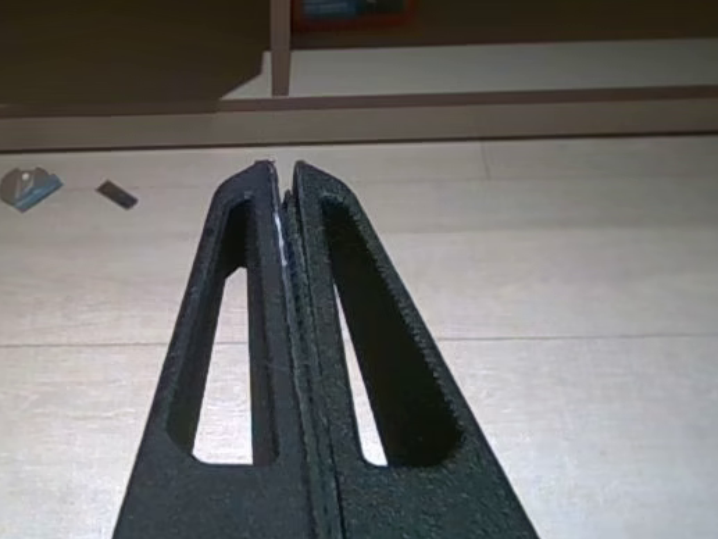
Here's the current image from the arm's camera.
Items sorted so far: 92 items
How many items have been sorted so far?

92 items

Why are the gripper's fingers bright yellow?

They aren't; they're black.

Depth estimate for the point at (631, 60), please. Report lengths in centimeters. Number only.

99.9

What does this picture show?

A closed black gripper points across a pale floor toward a low shelf or cabinet, with two small objects lying on the floor to the left.

Quick one: depth of the point at (13, 507) in centimeters? Number only.

72.7

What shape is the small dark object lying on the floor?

A small flat rectangle

